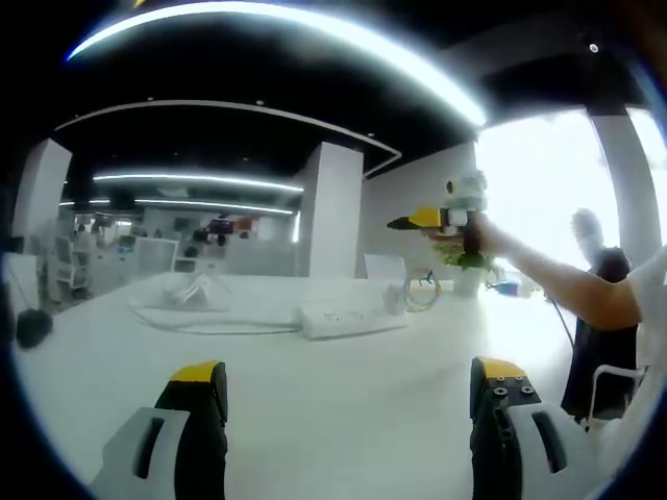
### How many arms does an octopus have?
An octopus has eight arms.

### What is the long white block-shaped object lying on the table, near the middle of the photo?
A power strip

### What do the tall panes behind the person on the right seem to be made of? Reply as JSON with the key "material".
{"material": "glass"}

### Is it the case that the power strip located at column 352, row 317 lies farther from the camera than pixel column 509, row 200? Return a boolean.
False

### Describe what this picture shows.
A wide-angle view from a gripper with yellow-tipped jaws shows a white table in a bright office, with a person on the right holding out a yellow-tipped device.

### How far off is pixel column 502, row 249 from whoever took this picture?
31 cm.

